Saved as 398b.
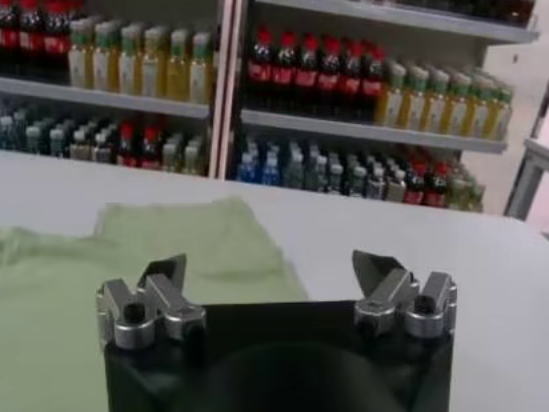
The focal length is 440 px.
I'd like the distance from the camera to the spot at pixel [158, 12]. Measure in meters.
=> Around 1.58 metres.
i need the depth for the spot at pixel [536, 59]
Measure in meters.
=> Around 1.40 metres.
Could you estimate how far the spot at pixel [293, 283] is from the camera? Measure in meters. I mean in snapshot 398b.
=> Around 0.41 metres.
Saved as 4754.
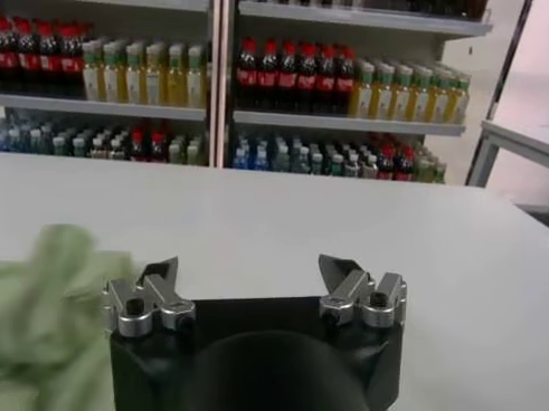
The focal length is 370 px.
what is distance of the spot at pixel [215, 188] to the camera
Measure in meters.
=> Around 0.52 metres.
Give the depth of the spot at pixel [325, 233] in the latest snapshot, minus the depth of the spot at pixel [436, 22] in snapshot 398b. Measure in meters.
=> -0.87 metres.
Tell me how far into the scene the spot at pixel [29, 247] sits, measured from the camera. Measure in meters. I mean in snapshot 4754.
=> Around 0.34 metres.
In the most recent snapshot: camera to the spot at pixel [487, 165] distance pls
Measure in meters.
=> Around 1.31 metres.
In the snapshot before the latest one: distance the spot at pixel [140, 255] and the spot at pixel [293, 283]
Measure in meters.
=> Around 0.14 metres.
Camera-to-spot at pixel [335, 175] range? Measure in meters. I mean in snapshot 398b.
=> Around 1.46 metres.
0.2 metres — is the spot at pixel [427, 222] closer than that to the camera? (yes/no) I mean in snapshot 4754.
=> No.
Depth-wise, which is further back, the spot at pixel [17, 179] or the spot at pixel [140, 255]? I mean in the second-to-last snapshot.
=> The spot at pixel [17, 179].
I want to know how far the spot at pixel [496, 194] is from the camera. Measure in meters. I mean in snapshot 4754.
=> Around 0.60 metres.
